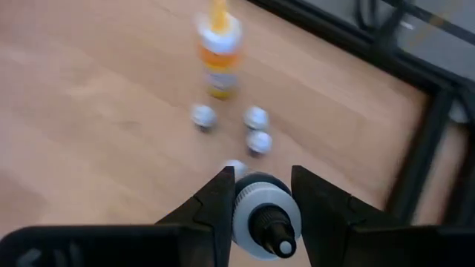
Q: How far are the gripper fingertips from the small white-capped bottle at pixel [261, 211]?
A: Around 26 mm
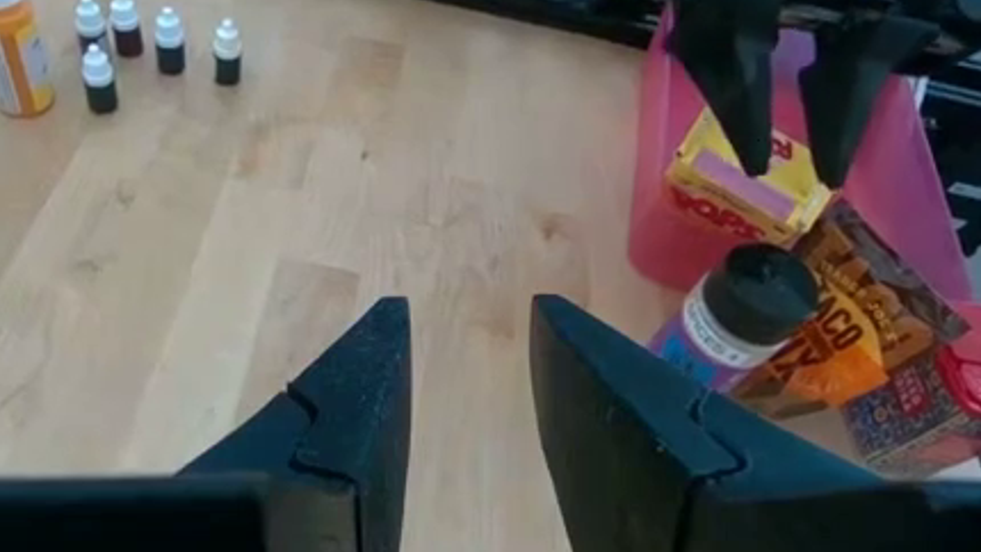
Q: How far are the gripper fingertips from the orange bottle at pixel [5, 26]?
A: Around 398 mm
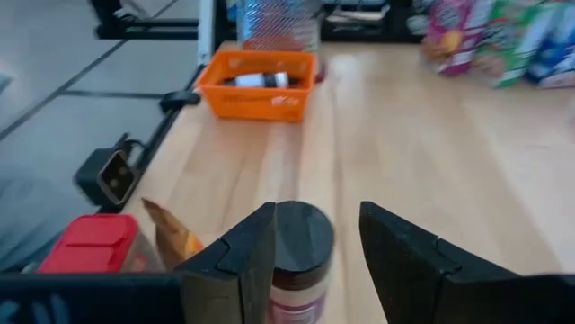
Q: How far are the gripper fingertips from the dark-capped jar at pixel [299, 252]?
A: Around 45 mm
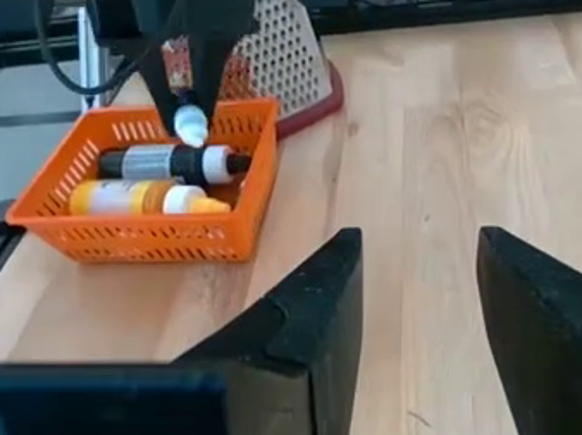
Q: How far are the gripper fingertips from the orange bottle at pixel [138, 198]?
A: Around 286 mm
